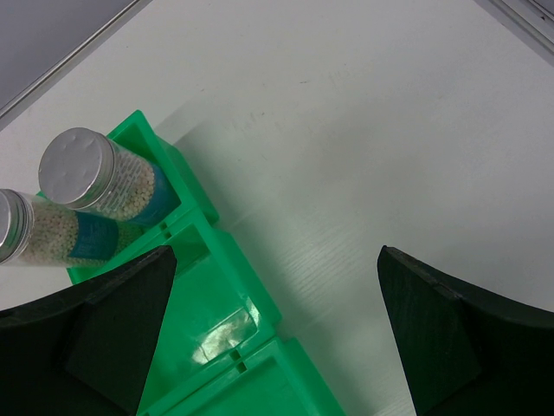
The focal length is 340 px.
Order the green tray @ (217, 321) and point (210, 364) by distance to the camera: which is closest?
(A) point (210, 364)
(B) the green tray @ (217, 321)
A

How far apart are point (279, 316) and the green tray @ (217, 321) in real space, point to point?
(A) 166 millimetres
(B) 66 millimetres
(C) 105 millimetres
B

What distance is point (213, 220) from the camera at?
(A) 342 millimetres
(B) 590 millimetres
A

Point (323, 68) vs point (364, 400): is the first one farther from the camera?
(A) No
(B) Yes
B

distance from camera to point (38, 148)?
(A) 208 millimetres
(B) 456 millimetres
B

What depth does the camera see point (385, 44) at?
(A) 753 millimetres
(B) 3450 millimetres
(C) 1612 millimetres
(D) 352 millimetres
D

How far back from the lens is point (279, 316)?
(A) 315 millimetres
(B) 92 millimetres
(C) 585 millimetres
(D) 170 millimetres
A

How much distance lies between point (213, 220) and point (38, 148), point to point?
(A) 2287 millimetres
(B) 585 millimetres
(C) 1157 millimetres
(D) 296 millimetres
D

